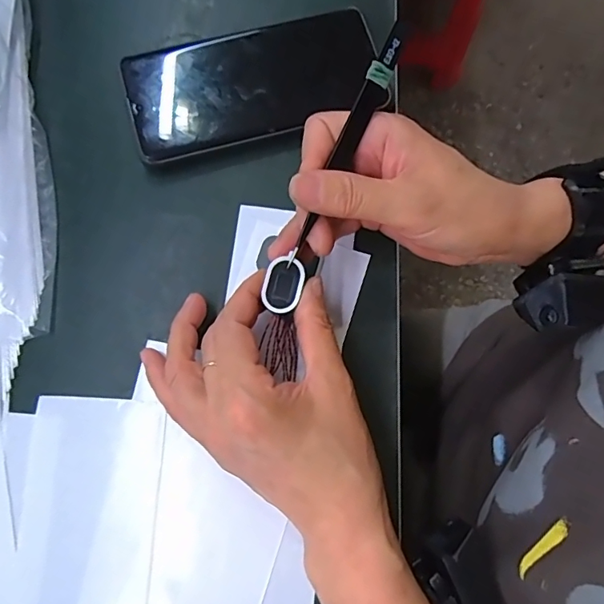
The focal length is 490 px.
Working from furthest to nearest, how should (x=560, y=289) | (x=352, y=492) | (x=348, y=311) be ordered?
(x=348, y=311), (x=560, y=289), (x=352, y=492)

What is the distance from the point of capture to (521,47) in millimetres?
1143

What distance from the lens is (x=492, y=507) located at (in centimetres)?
29.8

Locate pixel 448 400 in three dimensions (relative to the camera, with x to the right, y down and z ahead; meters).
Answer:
(0.129, 0.087, 0.427)

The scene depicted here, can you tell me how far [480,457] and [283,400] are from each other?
0.197 meters

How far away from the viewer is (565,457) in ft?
0.837

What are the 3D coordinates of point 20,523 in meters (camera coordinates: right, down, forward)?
(-0.155, 0.122, 0.267)

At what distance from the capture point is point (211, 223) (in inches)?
11.87

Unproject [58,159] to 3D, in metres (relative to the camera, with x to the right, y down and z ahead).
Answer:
(-0.152, -0.089, 0.302)

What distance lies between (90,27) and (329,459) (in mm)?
313

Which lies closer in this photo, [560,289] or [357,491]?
[357,491]

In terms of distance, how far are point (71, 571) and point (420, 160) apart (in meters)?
0.284

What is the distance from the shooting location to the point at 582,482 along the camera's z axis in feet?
0.778

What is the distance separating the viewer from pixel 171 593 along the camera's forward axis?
0.872 ft

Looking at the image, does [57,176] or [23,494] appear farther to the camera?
[57,176]

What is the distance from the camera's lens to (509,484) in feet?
0.947

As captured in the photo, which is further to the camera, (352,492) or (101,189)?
(101,189)

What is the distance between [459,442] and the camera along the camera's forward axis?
38.7 cm

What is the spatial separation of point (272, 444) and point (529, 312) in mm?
164

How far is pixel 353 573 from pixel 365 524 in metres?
0.023

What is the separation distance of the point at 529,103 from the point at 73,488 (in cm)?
121.6

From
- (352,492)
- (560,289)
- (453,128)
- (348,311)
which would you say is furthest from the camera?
(453,128)

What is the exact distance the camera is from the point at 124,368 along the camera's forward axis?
0.933ft
